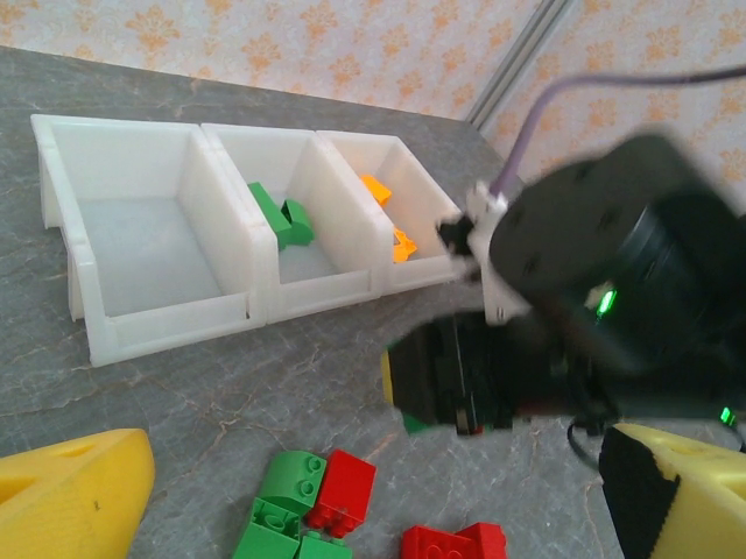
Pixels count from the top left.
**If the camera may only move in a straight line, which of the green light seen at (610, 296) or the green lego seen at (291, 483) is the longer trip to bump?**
The green lego.

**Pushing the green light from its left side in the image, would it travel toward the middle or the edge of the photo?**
The edge.

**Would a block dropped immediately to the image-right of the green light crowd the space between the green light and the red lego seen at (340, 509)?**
No.

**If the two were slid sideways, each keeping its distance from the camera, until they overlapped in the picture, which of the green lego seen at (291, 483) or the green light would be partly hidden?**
The green lego.

